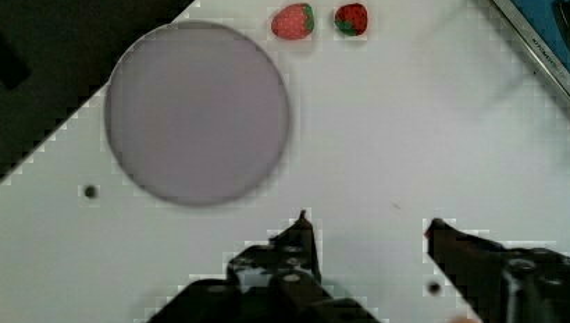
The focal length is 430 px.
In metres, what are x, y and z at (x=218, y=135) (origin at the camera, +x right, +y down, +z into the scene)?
(-0.081, -0.032, 0.529)

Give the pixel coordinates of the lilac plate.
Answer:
(198, 110)

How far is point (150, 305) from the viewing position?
53.9cm

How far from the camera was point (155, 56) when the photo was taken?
519 mm

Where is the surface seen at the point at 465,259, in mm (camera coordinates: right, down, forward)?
(63, 34, 150)

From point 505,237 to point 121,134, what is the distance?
0.496 meters

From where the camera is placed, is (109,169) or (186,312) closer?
(186,312)

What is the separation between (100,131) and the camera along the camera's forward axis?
0.537 m

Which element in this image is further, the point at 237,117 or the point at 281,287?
the point at 237,117

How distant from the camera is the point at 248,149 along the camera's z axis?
532 millimetres

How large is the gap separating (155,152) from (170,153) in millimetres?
18

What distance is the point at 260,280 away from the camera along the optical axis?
11.2cm

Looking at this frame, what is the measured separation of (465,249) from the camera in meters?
0.149

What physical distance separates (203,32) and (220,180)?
0.181 metres

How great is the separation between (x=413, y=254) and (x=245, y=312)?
1.568ft

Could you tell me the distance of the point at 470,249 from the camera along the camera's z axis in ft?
0.479

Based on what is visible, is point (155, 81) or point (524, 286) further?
point (155, 81)

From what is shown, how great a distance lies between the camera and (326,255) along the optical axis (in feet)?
1.774
